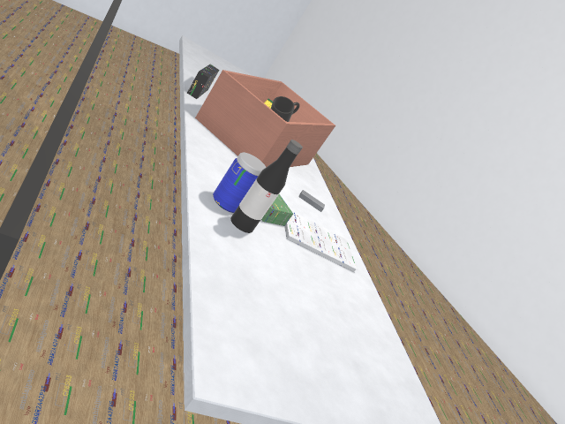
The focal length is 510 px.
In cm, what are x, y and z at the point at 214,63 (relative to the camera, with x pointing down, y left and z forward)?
(-64.1, 29.1, 220.2)

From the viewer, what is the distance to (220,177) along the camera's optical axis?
1314 millimetres

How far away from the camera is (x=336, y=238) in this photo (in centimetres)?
139.5

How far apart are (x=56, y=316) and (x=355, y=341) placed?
115.4 cm

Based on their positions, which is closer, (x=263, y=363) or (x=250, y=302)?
(x=263, y=363)

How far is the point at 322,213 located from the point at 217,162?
0.354 metres

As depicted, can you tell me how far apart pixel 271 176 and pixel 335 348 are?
1.242 feet

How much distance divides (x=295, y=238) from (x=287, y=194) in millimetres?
253

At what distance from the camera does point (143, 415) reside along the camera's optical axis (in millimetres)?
1630

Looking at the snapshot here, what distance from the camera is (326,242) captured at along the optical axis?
1336 millimetres

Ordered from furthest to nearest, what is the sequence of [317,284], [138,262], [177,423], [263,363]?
[138,262], [177,423], [317,284], [263,363]

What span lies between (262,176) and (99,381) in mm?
982

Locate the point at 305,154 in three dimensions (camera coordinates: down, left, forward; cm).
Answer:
(-19.4, -7.8, 171.4)

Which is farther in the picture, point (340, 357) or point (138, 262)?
point (138, 262)

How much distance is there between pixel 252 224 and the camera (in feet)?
3.766

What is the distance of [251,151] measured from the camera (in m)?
1.475

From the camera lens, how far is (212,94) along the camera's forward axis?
1508 millimetres

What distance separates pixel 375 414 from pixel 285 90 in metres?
1.207

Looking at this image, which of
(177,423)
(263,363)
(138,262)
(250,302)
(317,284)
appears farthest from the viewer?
(138,262)

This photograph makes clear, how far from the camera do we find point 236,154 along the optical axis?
1.499m

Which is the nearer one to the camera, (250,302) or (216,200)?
(250,302)

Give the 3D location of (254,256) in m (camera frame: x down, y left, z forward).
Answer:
(0.095, 0.060, 1.094)

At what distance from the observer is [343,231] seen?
4.915 feet
